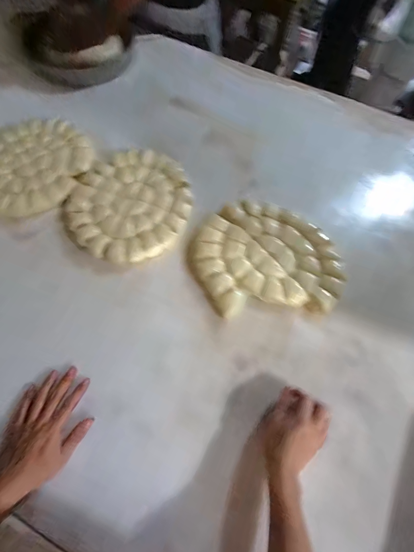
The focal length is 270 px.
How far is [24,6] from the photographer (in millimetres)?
847

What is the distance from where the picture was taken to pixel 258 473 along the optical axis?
1.324 ft

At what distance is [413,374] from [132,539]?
1.675 ft

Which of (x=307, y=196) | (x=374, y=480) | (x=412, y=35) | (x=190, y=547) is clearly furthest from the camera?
(x=412, y=35)

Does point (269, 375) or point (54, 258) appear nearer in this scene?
point (269, 375)

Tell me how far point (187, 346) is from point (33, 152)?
0.576 meters

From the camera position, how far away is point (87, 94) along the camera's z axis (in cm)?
74.3

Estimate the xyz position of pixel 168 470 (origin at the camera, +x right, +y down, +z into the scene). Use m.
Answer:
(-0.060, 0.303, 0.420)

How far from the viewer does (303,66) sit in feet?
6.720

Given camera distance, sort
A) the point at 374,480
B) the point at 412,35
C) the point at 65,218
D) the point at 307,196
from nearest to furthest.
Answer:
the point at 374,480 < the point at 65,218 < the point at 307,196 < the point at 412,35

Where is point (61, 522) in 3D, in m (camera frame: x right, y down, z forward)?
(-0.207, 0.349, 0.381)

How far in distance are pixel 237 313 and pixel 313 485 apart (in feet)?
0.961

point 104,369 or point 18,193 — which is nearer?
point 104,369

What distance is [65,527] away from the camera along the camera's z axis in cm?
38.0

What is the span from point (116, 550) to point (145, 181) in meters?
0.643

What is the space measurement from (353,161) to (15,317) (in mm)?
1001

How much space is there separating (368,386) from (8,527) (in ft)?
1.905

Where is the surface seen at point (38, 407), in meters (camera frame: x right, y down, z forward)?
(-0.262, 0.203, 0.417)

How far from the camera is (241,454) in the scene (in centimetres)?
42.0

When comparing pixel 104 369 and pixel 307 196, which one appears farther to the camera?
pixel 307 196

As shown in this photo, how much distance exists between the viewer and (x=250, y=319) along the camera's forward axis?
1.625 ft

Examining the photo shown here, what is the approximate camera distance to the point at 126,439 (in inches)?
17.02

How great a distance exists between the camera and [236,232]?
0.562 metres
